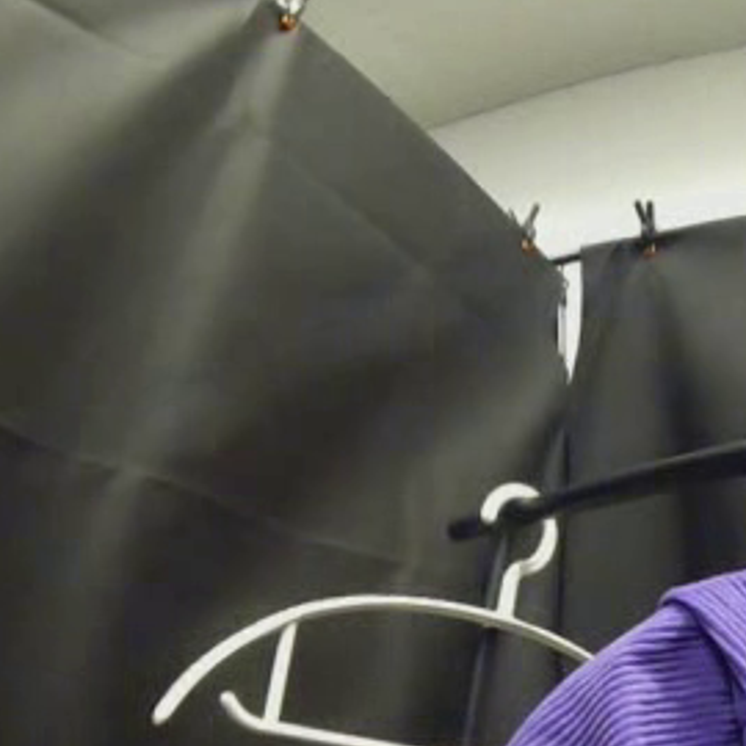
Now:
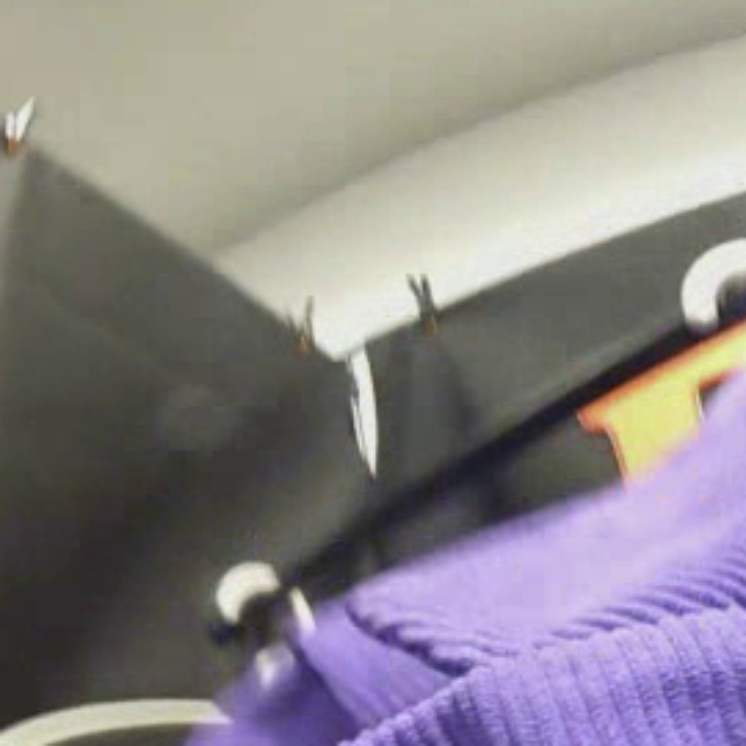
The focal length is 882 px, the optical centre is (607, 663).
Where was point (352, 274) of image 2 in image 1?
[574, 182]
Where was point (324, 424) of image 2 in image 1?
[533, 323]
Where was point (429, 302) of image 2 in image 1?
[651, 226]
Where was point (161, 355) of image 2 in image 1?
[405, 244]
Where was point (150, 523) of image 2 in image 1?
[373, 400]
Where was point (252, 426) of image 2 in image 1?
[470, 317]
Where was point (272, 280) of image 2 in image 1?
[493, 173]
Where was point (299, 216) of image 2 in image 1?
[518, 111]
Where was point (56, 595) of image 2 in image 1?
[281, 464]
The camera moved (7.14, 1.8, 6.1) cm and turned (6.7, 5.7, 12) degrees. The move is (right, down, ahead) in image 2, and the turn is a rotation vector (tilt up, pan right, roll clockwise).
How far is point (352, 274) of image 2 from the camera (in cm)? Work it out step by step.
Match in image 1: (574, 182)
Lens distortion: too large to triangulate
Estimated depth: about 186.3 cm
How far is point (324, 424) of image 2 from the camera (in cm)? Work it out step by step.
Match in image 1: (533, 323)
Lens distortion: too large to triangulate
Estimated depth: about 101.9 cm
